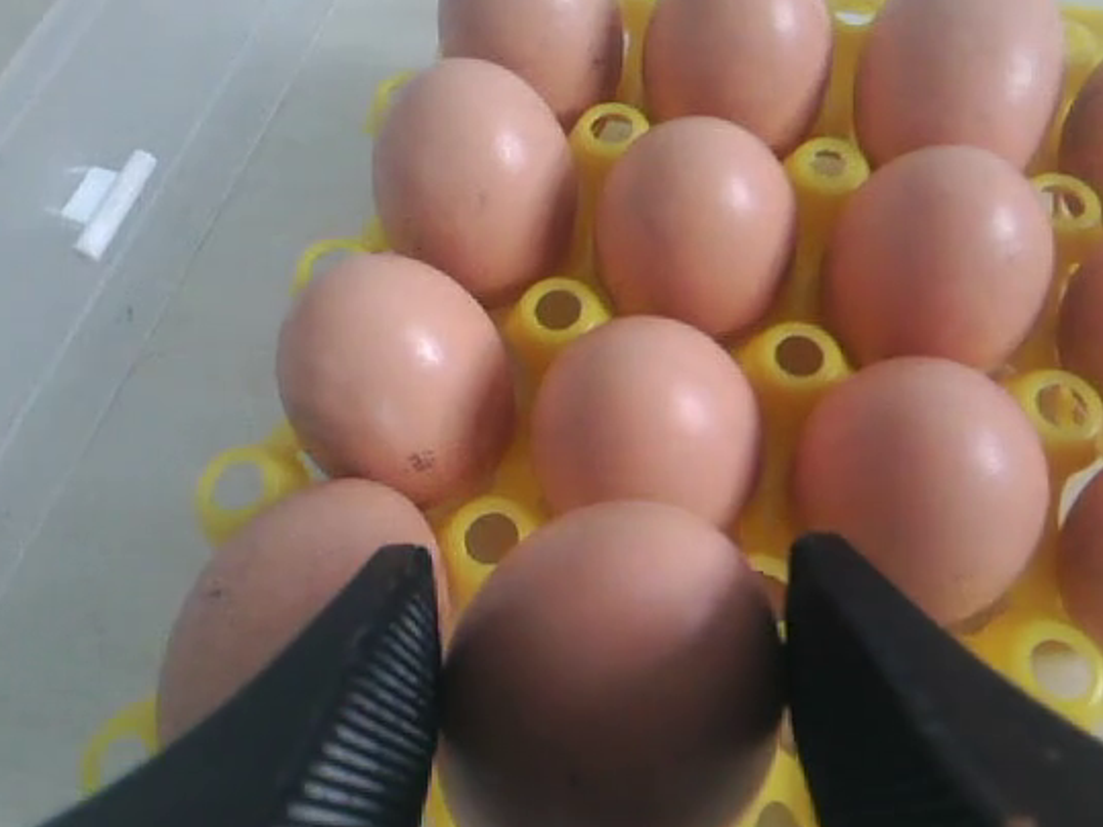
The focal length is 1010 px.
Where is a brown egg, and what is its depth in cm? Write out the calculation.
Pixel: (610, 701)
Edges: (445, 683), (780, 683)
Apparent size = 780 - 445 = 335 px
Physical size ≈ 3.6 cm
Depth = focal length * physical size / apparent size = 1010 * 3.6 / 335 = 10.9 cm
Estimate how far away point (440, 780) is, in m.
0.11
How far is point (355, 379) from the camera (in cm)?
17.0
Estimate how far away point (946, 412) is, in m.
0.16
